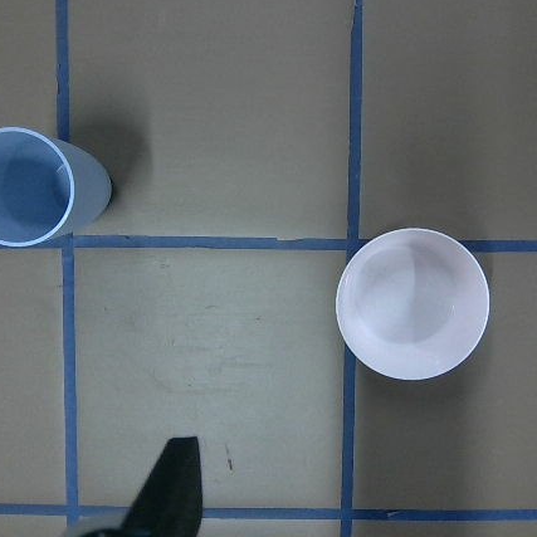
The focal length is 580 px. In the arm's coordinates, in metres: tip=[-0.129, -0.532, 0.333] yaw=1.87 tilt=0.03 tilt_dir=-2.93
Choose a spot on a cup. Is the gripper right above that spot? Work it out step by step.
Cup: at (30, 188)
Going straight down, the gripper lands at: (344, 278)
Offset right in the picture ≈ -0.253 m
Offset up in the picture ≈ 0.077 m
Picture right, in the arm's axes = (cos(yaw), sin(yaw)) = (cos(1.87), sin(1.87)) = (-0.295, 0.956)
Picture up, in the arm's axes = (-sin(yaw), cos(yaw)) = (-0.956, -0.295)
Move = offset right · picture right + offset up · picture up = -0.253 · (-0.295, 0.956) + 0.077 · (-0.956, -0.295) = (0.001, -0.265) m
Goal = tip + move = (-0.129, -0.532) + (0.001, -0.265) = (-0.128, -0.797) m
Distance to move = √(0.001² + (-0.265)²) = 0.265 m
Lined up (within 0.02 m)? 0.265 ≥ 0.02, so no
